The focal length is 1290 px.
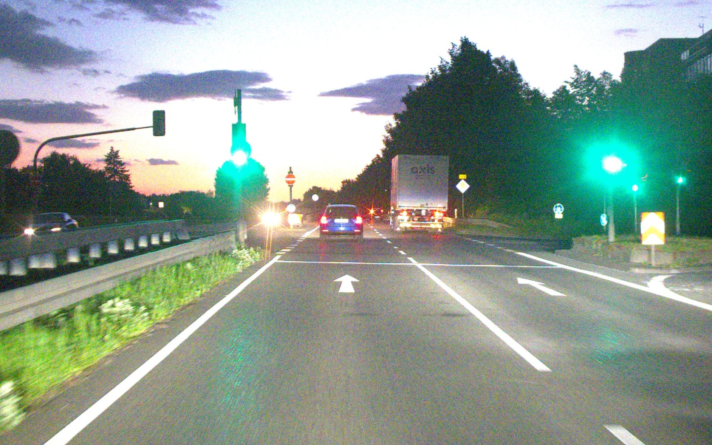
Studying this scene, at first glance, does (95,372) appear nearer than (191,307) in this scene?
Yes

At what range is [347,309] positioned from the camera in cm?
1782

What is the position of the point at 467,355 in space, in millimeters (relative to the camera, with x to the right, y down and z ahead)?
(1107, 1313, 12897)

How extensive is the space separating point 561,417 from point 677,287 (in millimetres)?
15414

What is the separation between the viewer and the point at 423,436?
8500 mm

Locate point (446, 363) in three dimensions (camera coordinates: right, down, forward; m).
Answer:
(0.86, 1.35, 12.40)

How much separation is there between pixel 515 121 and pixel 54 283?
62.8 m

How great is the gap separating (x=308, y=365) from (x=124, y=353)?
1.91 metres

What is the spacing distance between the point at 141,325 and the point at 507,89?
6327 centimetres

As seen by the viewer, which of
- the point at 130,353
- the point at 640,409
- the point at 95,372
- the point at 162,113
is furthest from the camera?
the point at 162,113

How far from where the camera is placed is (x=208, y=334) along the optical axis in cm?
1451

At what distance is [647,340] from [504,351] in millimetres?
2177

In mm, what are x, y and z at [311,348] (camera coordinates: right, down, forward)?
(-452, 1280, 13219)

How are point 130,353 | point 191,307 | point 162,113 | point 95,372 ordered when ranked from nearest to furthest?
point 95,372 → point 130,353 → point 191,307 → point 162,113

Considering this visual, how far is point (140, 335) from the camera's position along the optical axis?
1367 centimetres

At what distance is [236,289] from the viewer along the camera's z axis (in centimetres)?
2145

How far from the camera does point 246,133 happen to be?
114 ft

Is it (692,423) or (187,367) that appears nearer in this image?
(692,423)

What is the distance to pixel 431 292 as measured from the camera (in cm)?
2142

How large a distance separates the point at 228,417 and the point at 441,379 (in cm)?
262

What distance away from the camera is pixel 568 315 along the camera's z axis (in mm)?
17723

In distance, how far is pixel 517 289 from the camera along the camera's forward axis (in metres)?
22.8

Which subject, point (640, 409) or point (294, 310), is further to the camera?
point (294, 310)
